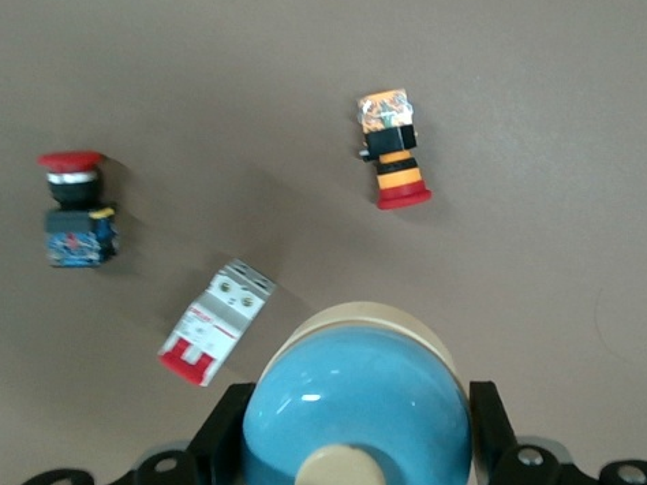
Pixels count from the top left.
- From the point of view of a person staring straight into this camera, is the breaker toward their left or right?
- right
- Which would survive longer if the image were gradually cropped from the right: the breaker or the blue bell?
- the breaker
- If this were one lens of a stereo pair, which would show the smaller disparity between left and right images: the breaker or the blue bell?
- the breaker
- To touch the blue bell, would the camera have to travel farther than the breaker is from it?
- no
